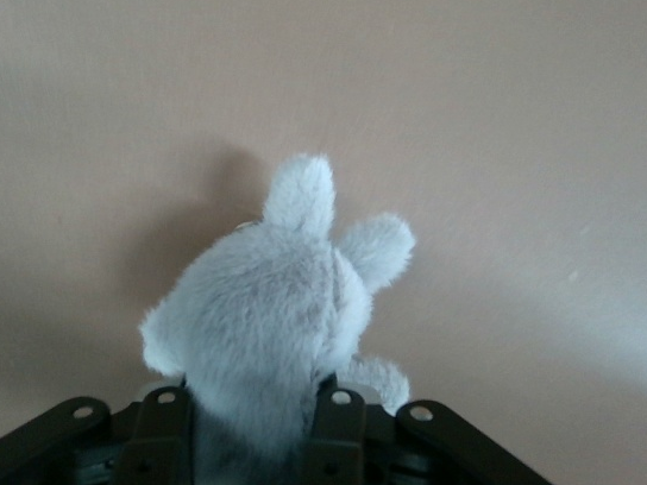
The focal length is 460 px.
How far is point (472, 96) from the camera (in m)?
0.212
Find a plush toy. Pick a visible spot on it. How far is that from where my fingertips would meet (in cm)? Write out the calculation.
Where the fingertips would meet: pixel (265, 380), depth: about 16.4 cm
Plush toy: pixel (264, 316), depth: about 12.1 cm
Forward = object depth - fingertip depth = 12.1 - 16.4 = -4.3 cm
Right of the fingertips: about 0.3 cm
Down from the fingertips: about -3.3 cm
Straight-line distance = sqrt(forward^2 + right^2 + down^2) = sqrt((-4.3)^2 + 0.3^2 + (-3.3)^2) = 5.4 cm
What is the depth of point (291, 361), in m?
0.116
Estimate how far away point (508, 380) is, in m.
0.239
